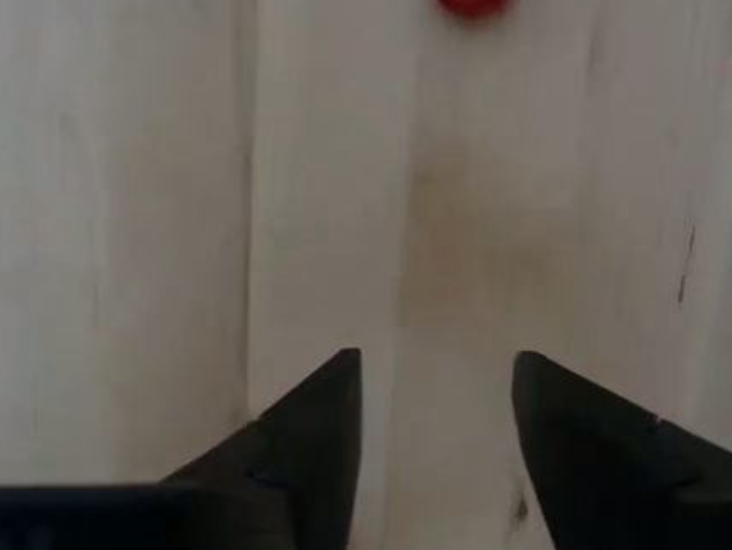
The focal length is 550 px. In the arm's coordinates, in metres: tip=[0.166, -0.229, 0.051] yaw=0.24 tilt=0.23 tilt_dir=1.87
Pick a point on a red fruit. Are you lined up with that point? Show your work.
Red fruit: at (479, 0)
Where the gripper would land: (423, 325)
Offset right in the image: about 0.013 m
Offset up in the image: about 0.088 m
Image right, in the arm's axes = (cos(yaw), sin(yaw)) = (cos(0.24), sin(0.24)) = (0.971, 0.238)
Image up, in the arm's axes = (-sin(yaw), cos(yaw)) = (-0.238, 0.971)
Move = offset right * image right + offset up * image up = 0.013 * (0.971, 0.238) + 0.088 * (-0.238, 0.971) = (-0.008, 0.089) m
New position = tip + move = (0.166, -0.229) + (-0.008, 0.089) = (0.158, -0.140) m
Length of the move = sqrt((-0.008)^2 + 0.089^2) = 0.089 m
Lined up (within 0.02 m)? 0.089 >= 0.02, so no
